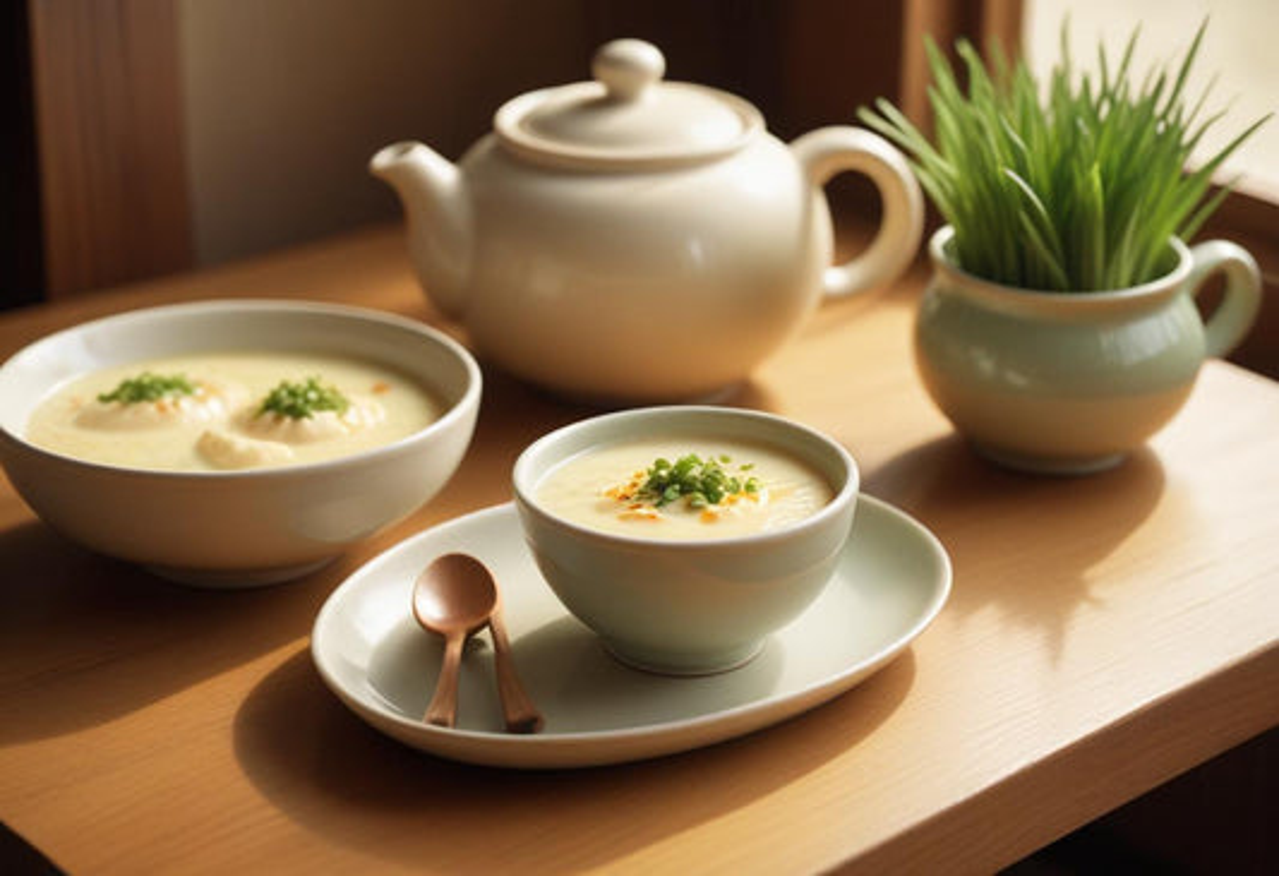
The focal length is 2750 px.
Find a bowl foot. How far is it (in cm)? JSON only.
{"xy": [236, 574], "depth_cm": 107.0}
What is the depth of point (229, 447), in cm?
106.4
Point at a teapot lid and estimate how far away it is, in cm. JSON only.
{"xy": [627, 116], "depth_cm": 120.4}
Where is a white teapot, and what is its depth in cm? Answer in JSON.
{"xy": [639, 231], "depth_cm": 117.9}
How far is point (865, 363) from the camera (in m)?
1.299
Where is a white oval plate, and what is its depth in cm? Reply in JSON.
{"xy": [596, 680], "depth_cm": 100.6}
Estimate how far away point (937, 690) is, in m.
1.009
